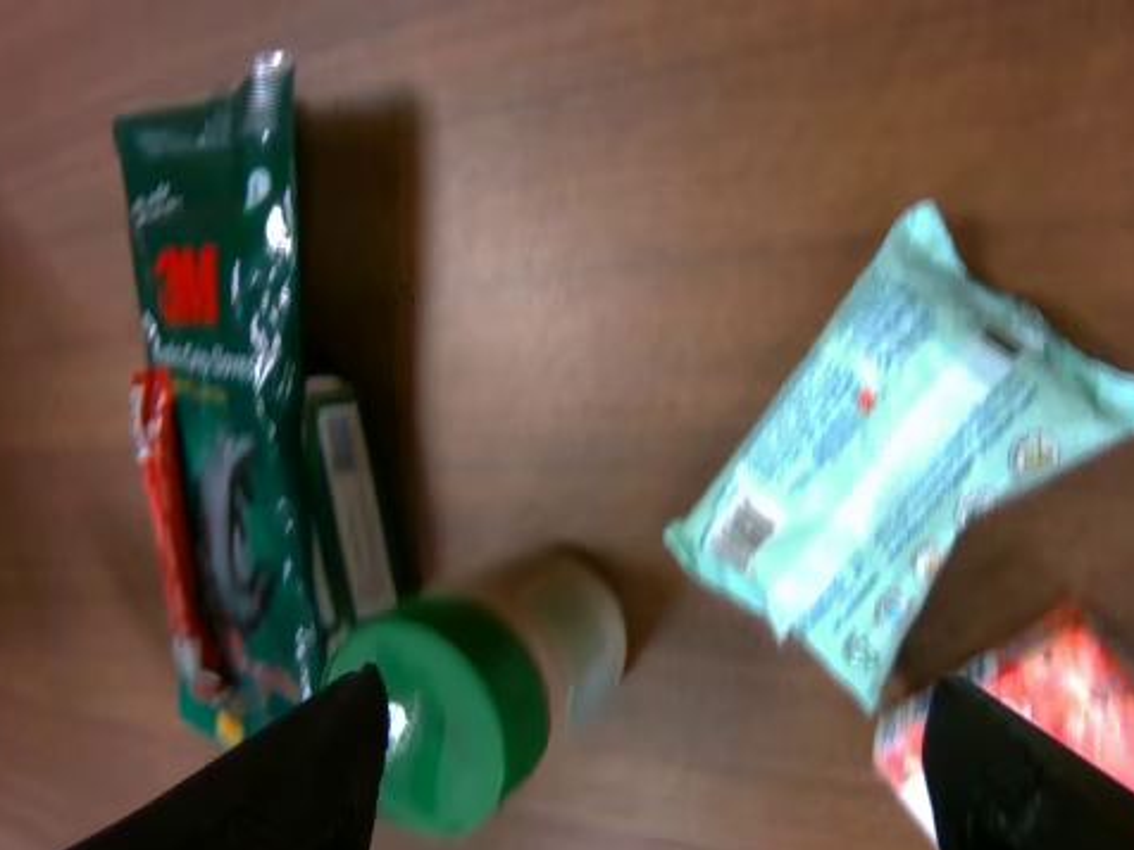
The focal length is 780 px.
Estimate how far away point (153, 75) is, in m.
0.34
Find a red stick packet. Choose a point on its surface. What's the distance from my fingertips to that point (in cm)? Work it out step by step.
Where the fingertips would meet: pixel (653, 710), depth: about 9.5 cm
Red stick packet: pixel (194, 646), depth: about 34.0 cm
Ahead = object depth - fingertip depth = 34.0 - 9.5 = 24.5 cm
Right of the fingertips: about -20.4 cm
Down from the fingertips: about 6.3 cm
Straight-line distance = sqrt(ahead^2 + right^2 + down^2) = sqrt(24.5^2 + (-20.4)^2 + 6.3^2) = 32.5 cm
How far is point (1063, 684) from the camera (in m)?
0.20
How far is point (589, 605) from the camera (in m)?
0.26
